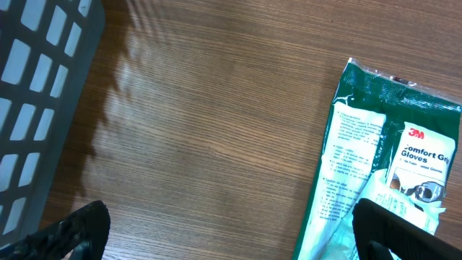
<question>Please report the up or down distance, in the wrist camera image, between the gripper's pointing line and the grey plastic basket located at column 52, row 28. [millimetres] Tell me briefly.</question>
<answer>65mm up.</answer>
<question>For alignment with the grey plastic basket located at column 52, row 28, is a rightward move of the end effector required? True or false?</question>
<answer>False</answer>
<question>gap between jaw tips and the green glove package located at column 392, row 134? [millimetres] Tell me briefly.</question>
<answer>It's 213mm.</answer>
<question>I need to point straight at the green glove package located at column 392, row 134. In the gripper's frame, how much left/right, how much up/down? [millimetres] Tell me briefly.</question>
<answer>Shift 160mm right and 33mm down.</answer>
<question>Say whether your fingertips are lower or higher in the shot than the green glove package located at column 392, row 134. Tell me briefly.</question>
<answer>In the shot, the fingertips appear lower than the green glove package located at column 392, row 134.</answer>
